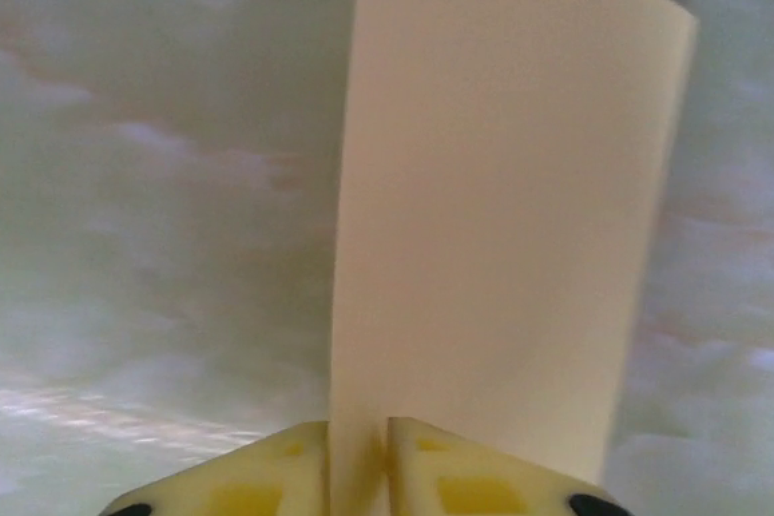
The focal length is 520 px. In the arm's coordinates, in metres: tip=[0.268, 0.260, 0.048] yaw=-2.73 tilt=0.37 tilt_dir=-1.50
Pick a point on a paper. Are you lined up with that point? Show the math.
Paper: pixel (516, 80)
Spot straight below the gripper: (340, 377)
Offset right in the image: about 0.044 m
Offset up in the image: about 0.071 m
Image right, in the arm's axes = (cos(yaw), sin(yaw)) = (cos(-2.73), sin(-2.73)) = (-0.916, -0.400)
Image up, in the arm's axes = (-sin(yaw), cos(yaw)) = (0.400, -0.916)
Move = offset right * image right + offset up * image up = 0.044 * (-0.916, -0.400) + 0.071 * (0.400, -0.916) = (-0.012, -0.083) m
Goal = tip + move = (0.268, 0.260) + (-0.012, -0.083) = (0.256, 0.177) m
Distance to move = sqrt((-0.012)^2 + (-0.083)^2) = 0.084 m
Lined up (within 0.02 m)? 0.084 >= 0.02, so no
